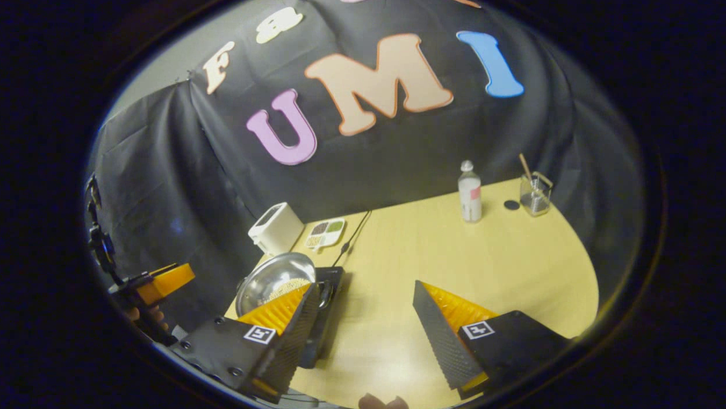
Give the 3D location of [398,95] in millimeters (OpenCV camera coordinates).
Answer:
(102, -356, 448)

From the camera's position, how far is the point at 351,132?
54.6 centimetres

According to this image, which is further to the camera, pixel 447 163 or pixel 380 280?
pixel 447 163

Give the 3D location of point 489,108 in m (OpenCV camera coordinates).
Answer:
(0.382, -0.334, 0.398)

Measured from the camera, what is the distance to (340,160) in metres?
0.613

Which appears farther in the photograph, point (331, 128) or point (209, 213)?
point (209, 213)

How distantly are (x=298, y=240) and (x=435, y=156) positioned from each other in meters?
0.658

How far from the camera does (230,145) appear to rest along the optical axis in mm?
643

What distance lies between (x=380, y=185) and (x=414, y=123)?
27.7cm

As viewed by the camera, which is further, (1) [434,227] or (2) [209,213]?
(2) [209,213]

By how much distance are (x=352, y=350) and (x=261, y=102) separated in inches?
33.90

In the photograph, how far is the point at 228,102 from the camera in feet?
1.649

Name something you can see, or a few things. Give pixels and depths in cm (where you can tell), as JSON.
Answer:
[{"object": "clear bottle", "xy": [470, 192]}, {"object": "cooktop", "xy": [328, 309], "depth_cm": 35.9}, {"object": "small glass jar", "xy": [536, 194]}, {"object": "pot", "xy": [273, 280], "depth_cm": 41.1}]

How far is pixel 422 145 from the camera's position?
549mm

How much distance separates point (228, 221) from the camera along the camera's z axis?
2.619ft

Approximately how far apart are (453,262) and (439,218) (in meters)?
0.201

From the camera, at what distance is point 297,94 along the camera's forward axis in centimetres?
46.7

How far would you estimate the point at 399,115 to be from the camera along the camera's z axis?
19.36 inches
